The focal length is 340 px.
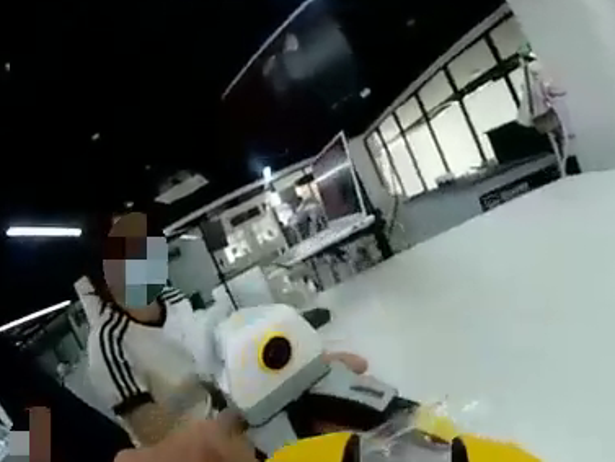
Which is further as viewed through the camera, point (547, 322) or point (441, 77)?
point (441, 77)

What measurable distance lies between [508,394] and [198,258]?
584.9 cm

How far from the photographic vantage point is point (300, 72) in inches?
35.87

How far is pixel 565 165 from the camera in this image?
2.184 meters

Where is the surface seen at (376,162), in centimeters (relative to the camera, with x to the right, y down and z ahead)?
(120.1, -125.9, 609.9)

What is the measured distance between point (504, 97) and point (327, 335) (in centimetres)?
397.9

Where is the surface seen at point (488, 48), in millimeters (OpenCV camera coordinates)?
(1963, -2291, 3291)

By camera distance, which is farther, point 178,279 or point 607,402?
point 178,279

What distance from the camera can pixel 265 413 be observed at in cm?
21.1

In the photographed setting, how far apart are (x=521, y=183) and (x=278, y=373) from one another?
2704 millimetres

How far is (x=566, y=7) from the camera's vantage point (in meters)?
1.680

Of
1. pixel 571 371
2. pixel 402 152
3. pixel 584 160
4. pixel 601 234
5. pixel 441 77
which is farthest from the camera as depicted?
pixel 402 152

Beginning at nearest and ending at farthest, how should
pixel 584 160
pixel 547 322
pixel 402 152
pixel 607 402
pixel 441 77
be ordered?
pixel 607 402 → pixel 547 322 → pixel 584 160 → pixel 441 77 → pixel 402 152

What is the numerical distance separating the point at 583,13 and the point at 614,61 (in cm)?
45.1

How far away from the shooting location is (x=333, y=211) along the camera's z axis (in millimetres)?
1099

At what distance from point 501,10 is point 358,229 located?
145.96 inches

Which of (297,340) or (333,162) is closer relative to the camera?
(297,340)

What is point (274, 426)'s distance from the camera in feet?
0.677

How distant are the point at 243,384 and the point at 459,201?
8.504 feet

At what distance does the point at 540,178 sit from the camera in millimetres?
2299

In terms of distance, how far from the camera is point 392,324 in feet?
1.584

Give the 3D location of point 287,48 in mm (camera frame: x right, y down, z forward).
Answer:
(-86, -528, 903)

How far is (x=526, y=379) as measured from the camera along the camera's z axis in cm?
21.8
